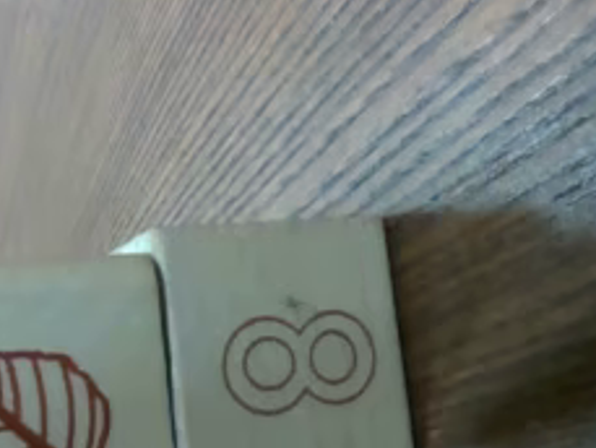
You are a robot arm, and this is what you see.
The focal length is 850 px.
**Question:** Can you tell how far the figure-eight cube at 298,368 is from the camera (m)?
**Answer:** 0.097

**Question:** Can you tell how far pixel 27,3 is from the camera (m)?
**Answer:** 0.295

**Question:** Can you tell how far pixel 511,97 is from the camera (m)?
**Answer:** 0.086

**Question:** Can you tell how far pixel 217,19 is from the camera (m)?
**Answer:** 0.153

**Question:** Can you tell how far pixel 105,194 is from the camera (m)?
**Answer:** 0.224

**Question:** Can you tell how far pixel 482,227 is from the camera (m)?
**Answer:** 0.091

